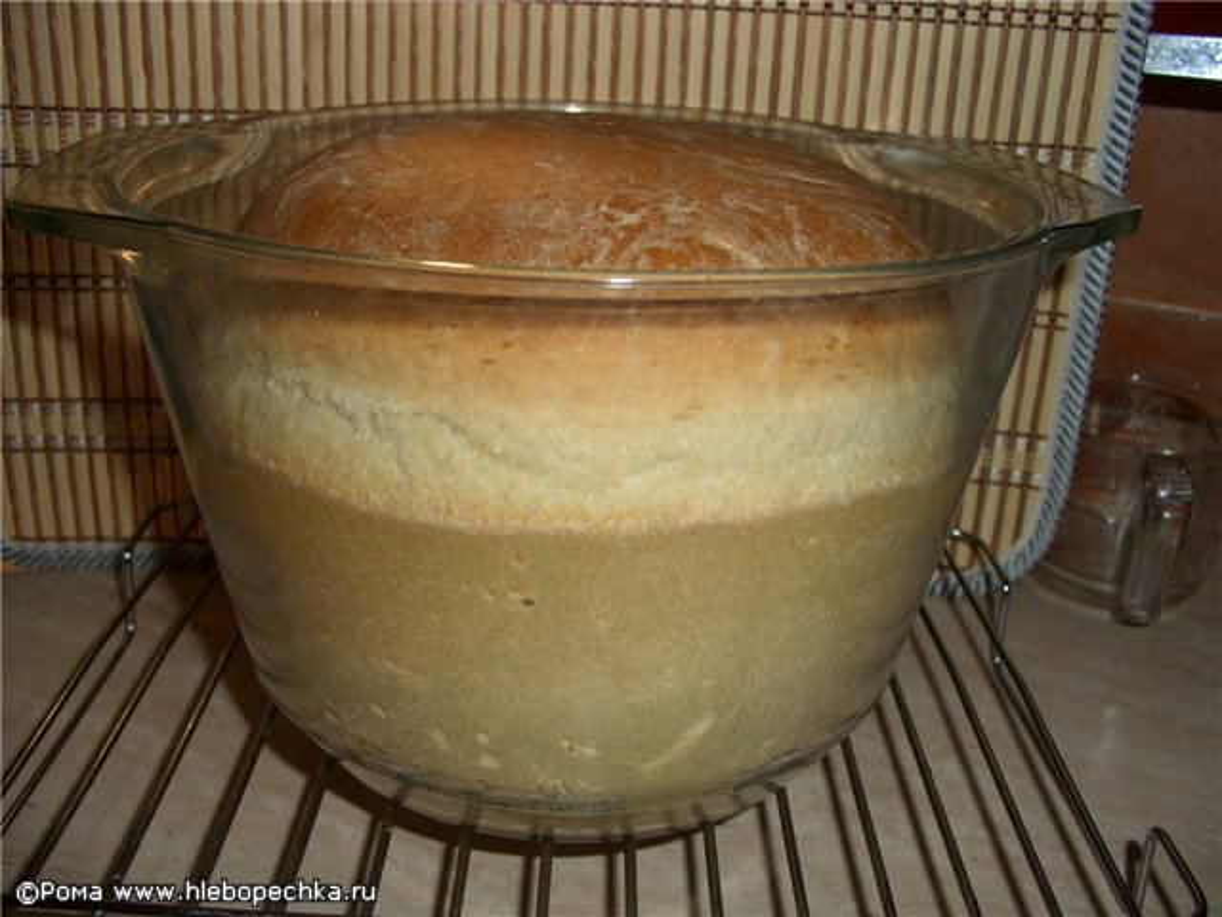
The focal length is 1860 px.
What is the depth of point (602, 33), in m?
0.64
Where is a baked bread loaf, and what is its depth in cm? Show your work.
Position in the image: (577, 465)
Edges: (199, 447), (961, 482)
Apparent span = √((961 - 199)² + (482 - 447)²) = 763 px
Actual span ≈ 18.3 cm
Distance from the camera = focal length × actual span / apparent span = 1860 × 18.3 / 763 = 44.6 cm
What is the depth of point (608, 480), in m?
0.43
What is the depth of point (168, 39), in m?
0.64
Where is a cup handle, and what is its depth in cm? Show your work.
Position in the image: (1156, 541)
Edges: (1137, 625), (1175, 465)
Apparent span = √((1175 - 1137)² + (625 - 465)²) = 164 px
Actual span ≈ 6.1 cm
Distance from the camera = focal length × actual span / apparent span = 1860 × 6.1 / 164 = 69.2 cm
